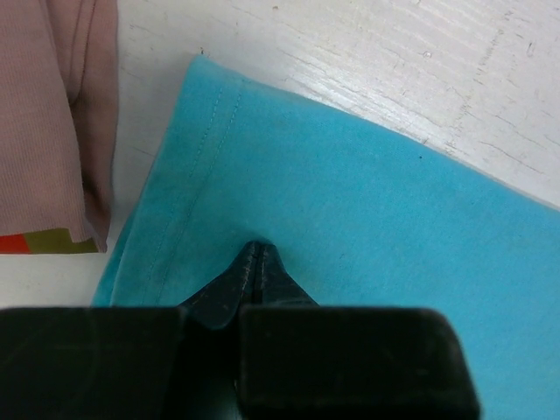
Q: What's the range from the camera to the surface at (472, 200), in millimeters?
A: approx. 147 mm
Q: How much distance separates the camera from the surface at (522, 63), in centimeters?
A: approx. 13.4 cm
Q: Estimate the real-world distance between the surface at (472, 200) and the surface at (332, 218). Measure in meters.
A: approx. 0.061 m
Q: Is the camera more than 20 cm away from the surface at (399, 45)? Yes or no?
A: no
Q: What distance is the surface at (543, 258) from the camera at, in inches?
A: approx. 6.2 in
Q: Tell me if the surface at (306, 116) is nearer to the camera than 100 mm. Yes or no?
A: no
